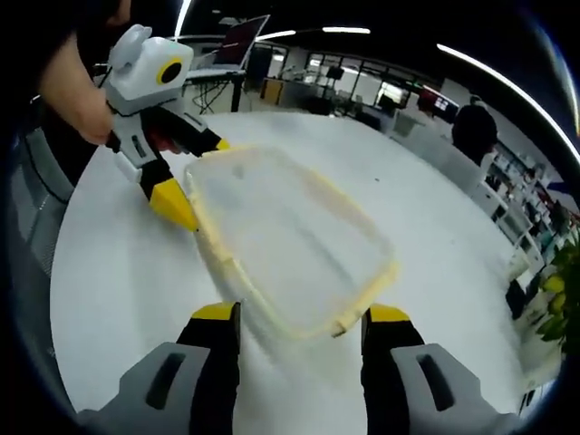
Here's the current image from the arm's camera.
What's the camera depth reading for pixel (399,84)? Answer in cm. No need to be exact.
Looks like 400 centimeters.
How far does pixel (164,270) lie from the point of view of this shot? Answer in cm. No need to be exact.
That's 14 centimeters.
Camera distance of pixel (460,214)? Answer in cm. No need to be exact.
I'd say 40 centimeters.
